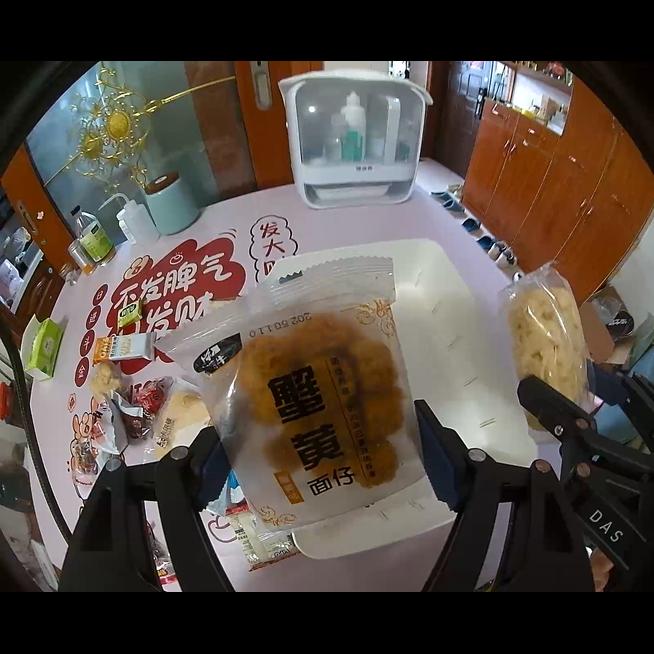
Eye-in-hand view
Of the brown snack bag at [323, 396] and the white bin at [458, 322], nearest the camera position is the brown snack bag.
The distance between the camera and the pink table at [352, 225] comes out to 44.0cm.
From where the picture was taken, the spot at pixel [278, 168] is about 50.9cm away.
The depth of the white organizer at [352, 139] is 35.6cm.
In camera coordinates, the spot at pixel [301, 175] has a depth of 38.7cm.
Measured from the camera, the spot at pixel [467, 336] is 26.8cm away.
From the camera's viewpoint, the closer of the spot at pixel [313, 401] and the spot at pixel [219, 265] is the spot at pixel [313, 401].
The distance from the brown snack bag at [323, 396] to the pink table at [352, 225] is 42.8cm.
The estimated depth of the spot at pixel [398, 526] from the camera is 17.2cm.
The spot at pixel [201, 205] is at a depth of 54.8cm.
